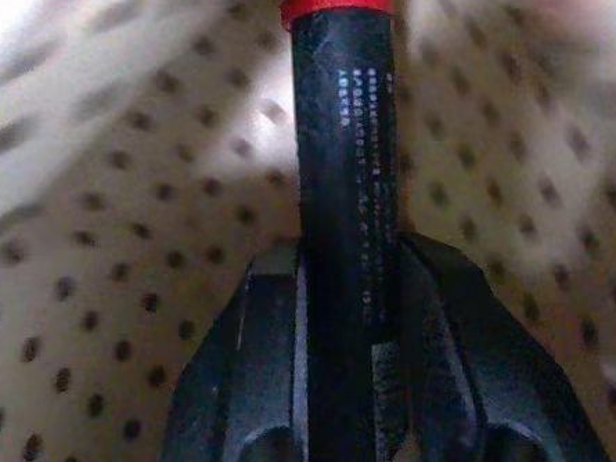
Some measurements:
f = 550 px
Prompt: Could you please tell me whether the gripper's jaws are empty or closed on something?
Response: The jaws are closed on something.

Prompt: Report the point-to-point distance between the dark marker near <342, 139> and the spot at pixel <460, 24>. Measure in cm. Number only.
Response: 3.5

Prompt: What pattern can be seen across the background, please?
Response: It is covered in many small dark holes or dots.

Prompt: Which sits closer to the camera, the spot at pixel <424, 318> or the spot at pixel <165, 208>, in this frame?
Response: spot at pixel <424, 318>

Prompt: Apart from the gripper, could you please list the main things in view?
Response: A black marker-like object with a red end, and a pale perforated surface.

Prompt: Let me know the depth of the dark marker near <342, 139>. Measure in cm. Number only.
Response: 8.9

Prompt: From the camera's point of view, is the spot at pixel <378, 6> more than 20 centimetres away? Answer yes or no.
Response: no

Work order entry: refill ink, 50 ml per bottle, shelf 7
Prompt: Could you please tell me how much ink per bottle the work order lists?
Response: 50 ml

